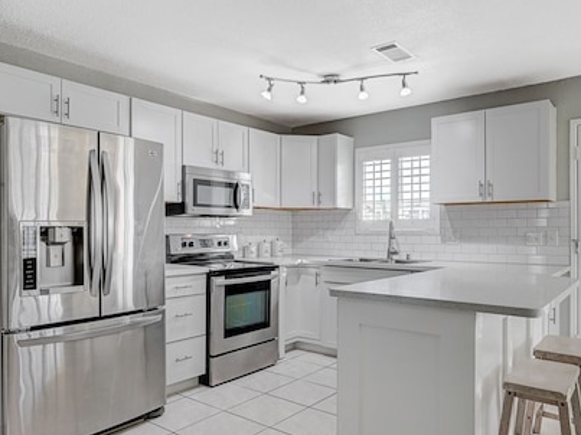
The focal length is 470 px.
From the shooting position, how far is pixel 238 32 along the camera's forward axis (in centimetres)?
289

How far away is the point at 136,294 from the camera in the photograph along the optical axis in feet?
9.56

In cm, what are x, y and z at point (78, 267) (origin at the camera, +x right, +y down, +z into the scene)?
(-120, 28, 266)

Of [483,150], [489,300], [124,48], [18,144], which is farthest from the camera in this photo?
[483,150]

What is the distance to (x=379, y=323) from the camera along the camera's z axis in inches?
79.8

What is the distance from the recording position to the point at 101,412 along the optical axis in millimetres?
2713

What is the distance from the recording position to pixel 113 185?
2806 millimetres

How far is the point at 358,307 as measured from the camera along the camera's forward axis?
210 centimetres

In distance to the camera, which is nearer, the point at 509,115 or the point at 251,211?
the point at 509,115

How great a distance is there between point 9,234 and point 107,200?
53cm

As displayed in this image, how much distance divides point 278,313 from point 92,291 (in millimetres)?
1869

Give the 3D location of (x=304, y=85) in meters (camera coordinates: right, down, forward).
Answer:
(0.12, -1.09, 3.90)

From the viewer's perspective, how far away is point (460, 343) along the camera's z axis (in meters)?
1.80

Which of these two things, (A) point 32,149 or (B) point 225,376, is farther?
(B) point 225,376

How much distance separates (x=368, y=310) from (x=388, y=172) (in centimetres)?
293

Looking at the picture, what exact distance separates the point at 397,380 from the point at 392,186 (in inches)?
118

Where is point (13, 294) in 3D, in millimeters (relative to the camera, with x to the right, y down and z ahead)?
(-1411, 395, 2412)

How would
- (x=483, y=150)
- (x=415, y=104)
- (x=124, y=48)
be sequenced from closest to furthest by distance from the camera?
(x=124, y=48) < (x=483, y=150) < (x=415, y=104)

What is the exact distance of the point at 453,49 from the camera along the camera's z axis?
3.12 meters

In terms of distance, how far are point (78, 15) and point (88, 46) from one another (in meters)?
0.49

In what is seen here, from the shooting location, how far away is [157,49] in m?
3.19

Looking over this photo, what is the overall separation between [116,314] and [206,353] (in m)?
0.99

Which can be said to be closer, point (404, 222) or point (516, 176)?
point (516, 176)
